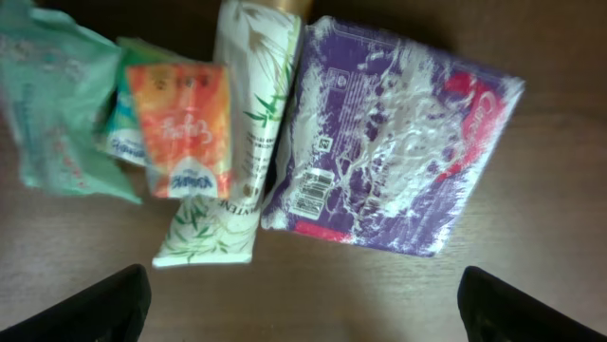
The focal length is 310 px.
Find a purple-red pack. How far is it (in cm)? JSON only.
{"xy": [399, 115], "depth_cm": 16.2}
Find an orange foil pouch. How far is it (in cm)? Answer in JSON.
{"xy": [180, 91], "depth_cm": 15.3}
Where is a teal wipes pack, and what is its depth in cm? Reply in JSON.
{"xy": [60, 61], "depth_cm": 16.0}
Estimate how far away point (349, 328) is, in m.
0.291
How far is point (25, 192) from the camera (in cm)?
22.6
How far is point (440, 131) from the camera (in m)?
0.165
